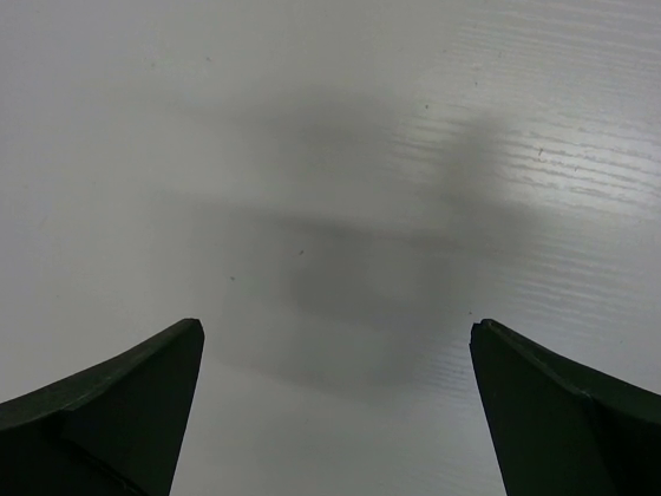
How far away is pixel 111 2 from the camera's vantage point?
9.19 inches

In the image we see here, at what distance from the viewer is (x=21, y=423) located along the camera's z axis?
2.79 inches

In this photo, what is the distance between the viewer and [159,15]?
0.745 ft

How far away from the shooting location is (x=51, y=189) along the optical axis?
0.864 feet

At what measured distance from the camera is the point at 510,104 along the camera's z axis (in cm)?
19.0

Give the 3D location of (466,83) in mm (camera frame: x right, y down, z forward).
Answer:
(57, -68, 193)

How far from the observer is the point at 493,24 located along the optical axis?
0.613 ft

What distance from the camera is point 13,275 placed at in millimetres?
283

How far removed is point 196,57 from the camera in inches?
8.87

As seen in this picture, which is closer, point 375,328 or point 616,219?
point 616,219

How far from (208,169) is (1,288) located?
0.164 metres

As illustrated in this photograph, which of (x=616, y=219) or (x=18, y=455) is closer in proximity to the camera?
(x=18, y=455)

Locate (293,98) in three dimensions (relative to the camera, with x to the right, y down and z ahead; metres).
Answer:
(-0.017, -0.068, 0.215)

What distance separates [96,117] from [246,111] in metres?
0.086

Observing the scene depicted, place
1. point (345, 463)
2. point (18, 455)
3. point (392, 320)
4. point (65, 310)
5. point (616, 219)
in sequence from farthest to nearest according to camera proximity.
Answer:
point (65, 310) → point (345, 463) → point (392, 320) → point (616, 219) → point (18, 455)

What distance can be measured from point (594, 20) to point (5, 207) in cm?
31.4

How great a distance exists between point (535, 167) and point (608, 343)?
8.2cm

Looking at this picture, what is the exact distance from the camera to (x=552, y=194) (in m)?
0.191

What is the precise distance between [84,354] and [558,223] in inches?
10.54

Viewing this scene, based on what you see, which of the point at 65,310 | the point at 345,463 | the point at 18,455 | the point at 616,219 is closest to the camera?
the point at 18,455

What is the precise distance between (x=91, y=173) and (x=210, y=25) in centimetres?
10.2

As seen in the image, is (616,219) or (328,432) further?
(328,432)

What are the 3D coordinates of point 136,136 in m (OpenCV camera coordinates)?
(-0.099, -0.057, 0.242)
